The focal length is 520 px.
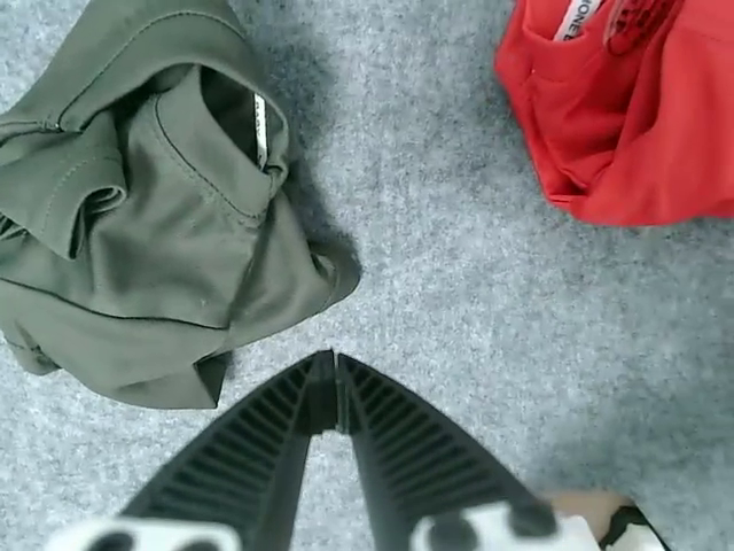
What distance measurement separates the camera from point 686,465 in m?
0.239

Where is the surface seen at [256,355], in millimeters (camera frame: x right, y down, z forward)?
(-52, 38, 249)

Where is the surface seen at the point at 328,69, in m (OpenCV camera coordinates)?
(-0.015, -0.086, 0.216)

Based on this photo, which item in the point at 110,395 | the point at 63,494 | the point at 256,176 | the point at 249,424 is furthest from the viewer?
the point at 63,494

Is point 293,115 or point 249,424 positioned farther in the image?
point 293,115

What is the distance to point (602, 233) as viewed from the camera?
0.726 ft

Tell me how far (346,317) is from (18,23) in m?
0.193

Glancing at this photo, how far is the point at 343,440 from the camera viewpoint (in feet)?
0.833

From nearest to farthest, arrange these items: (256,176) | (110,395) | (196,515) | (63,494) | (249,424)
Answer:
(196,515) < (249,424) < (256,176) < (110,395) < (63,494)

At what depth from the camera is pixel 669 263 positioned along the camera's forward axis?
222 mm

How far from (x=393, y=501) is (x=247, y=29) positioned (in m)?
0.199

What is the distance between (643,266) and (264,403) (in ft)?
0.606

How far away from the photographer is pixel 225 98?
0.185m

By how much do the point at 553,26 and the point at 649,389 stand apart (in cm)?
16.0

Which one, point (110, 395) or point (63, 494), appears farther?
point (63, 494)

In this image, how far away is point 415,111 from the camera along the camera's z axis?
21.7 centimetres

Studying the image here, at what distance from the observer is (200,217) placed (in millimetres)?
190

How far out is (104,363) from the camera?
0.657 ft

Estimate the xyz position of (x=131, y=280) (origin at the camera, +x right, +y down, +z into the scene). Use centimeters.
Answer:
(-8.5, 0.1, 19.0)

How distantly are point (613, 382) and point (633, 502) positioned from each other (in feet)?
0.202

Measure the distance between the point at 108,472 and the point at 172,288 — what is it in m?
0.139

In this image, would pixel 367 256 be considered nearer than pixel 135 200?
No

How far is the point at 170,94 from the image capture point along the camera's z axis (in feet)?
0.568
